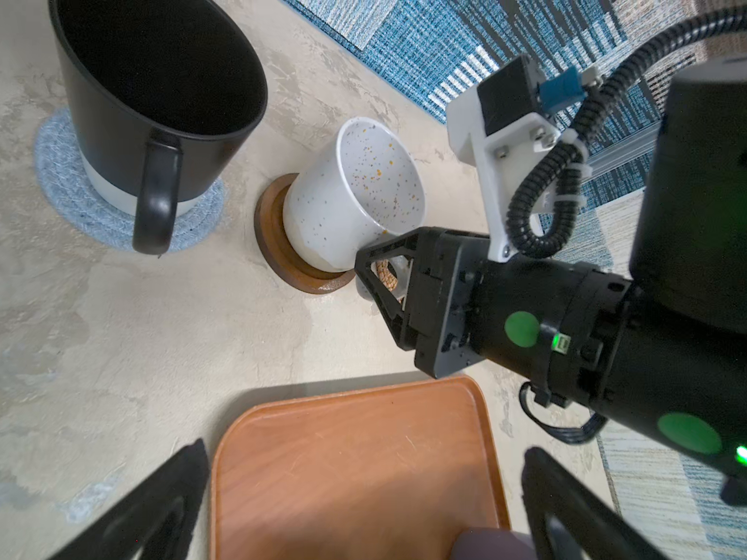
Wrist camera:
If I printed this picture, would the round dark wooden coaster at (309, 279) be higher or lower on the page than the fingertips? higher
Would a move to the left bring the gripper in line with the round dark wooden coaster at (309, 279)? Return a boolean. true
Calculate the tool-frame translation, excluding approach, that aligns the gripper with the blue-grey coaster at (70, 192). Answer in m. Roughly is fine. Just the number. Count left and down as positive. (0.17, -0.04)
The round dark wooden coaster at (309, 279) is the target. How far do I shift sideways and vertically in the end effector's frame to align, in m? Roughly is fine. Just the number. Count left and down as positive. (0.04, 0.04)
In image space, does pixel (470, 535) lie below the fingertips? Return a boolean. true
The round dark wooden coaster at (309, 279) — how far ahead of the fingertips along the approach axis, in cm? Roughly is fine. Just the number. 19
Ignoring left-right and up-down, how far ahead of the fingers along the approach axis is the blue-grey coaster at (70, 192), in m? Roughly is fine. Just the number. 0.14
